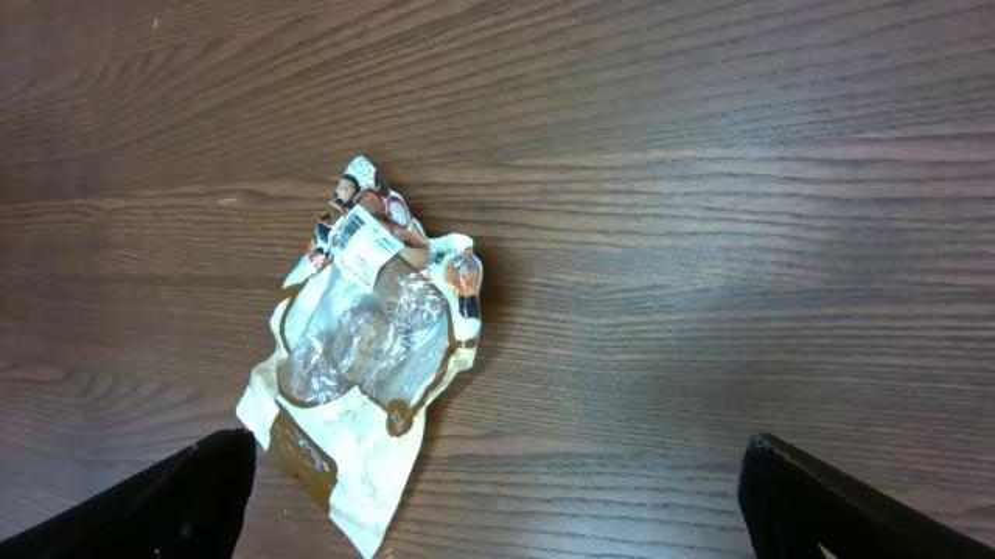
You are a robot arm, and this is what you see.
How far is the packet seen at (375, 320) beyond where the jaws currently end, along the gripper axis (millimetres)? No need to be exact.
about 191 mm
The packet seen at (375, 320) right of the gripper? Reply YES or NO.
NO
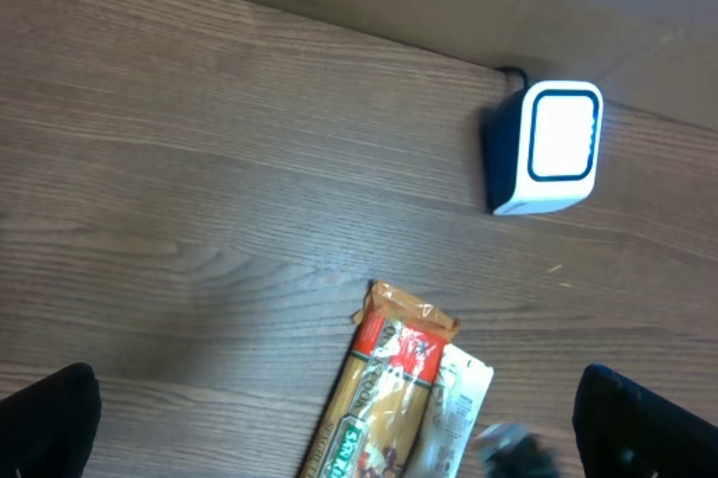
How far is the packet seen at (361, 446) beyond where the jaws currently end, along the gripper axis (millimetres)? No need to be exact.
about 202 mm
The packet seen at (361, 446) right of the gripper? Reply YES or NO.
YES
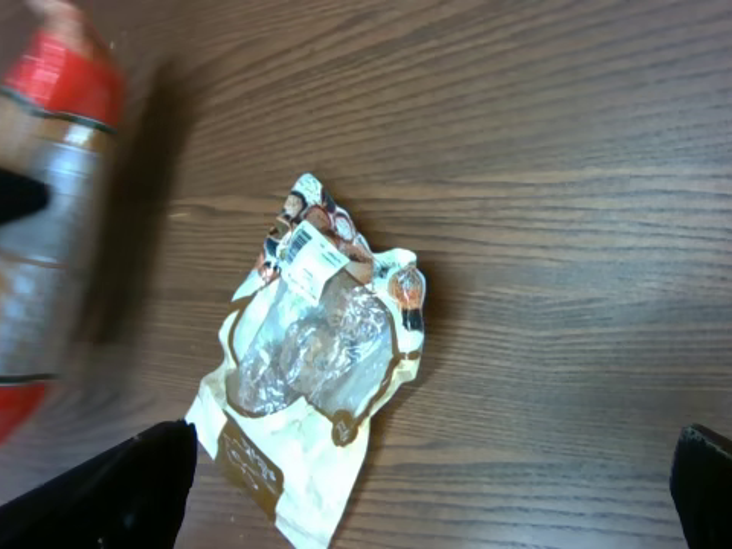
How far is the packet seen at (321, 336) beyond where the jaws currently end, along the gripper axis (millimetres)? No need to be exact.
about 190 mm
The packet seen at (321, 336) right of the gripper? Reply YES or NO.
NO
